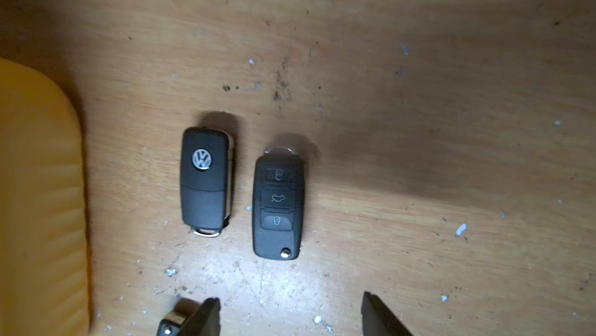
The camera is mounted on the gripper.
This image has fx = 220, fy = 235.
Counting only the direction the gripper points, the black car key at (278, 185) is ahead of the jaw tips by 5.8 centimeters.
Measured in the wrist cam image, the black car key at (278, 185)'s vertical distance from the end effector's aim line is 2.5 centimeters up.
Taken left-right from the claw, the black car key at (278, 185) is located 0.5 centimeters left.
